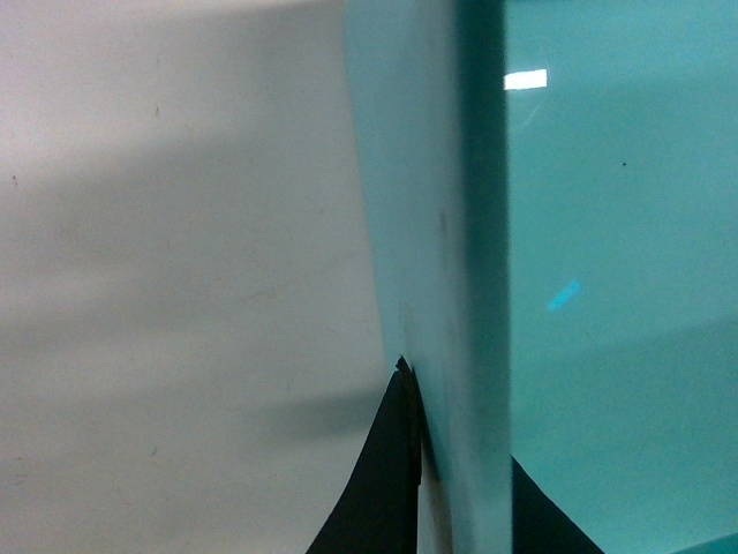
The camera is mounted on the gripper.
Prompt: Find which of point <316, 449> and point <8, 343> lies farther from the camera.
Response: Point <316, 449>

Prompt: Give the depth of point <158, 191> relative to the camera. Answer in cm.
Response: 11.7 centimetres

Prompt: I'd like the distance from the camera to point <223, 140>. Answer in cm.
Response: 11.7 centimetres

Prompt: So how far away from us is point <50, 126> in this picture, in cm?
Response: 10.9 centimetres

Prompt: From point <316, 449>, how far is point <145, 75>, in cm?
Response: 11.3 centimetres

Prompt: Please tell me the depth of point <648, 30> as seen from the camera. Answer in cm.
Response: 13.0 centimetres

